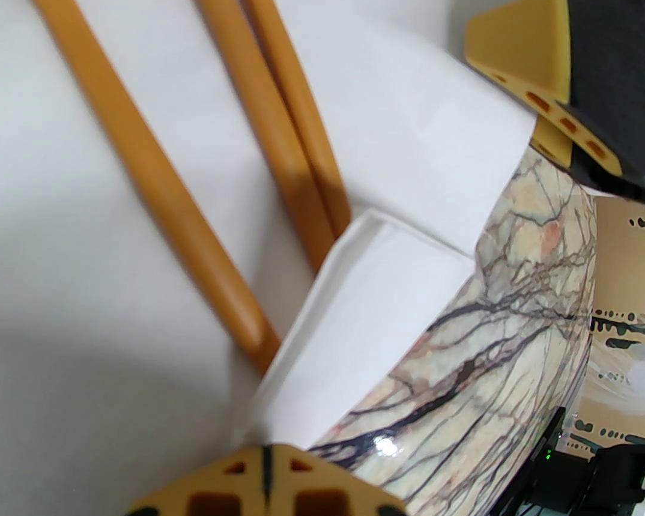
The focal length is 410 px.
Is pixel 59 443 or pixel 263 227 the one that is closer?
pixel 59 443

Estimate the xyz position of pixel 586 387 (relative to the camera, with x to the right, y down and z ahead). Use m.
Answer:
(0.474, 0.219, 0.546)

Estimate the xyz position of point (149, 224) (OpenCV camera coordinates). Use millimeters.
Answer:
(-32, -6, 70)

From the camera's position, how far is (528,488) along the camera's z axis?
11.86 inches

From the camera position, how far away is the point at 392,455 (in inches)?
5.27

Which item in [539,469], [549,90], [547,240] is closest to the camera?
[549,90]

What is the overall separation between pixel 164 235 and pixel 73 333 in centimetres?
2.5

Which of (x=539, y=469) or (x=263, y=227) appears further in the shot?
(x=539, y=469)

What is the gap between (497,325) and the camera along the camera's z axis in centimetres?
18.7

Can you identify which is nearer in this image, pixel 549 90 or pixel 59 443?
pixel 59 443

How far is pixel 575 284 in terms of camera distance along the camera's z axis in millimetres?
346

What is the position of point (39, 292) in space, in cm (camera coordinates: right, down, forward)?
(-4.9, 0.6, 5.7)

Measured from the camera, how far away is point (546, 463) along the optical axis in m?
0.31

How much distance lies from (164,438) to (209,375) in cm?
1.7

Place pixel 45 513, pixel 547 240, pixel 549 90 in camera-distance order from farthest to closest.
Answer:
pixel 547 240 > pixel 549 90 > pixel 45 513

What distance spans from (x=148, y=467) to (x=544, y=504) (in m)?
0.40

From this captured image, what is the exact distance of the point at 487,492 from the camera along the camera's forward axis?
0.772 ft

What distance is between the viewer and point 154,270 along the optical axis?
0.234 feet

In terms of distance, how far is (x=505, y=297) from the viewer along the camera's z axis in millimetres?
191

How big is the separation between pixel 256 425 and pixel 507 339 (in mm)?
166

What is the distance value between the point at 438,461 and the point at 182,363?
141 millimetres

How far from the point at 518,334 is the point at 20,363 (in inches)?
9.29

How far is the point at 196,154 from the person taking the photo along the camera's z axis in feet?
0.25
